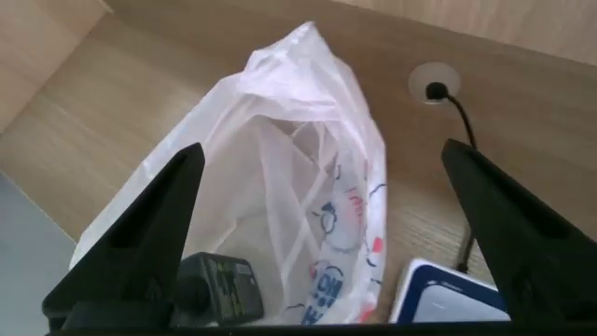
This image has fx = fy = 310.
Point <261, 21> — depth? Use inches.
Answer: 18.1
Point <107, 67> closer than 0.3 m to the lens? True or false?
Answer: False.
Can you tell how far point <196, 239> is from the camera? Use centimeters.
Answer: 33.6
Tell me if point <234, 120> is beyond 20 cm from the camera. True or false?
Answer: True.
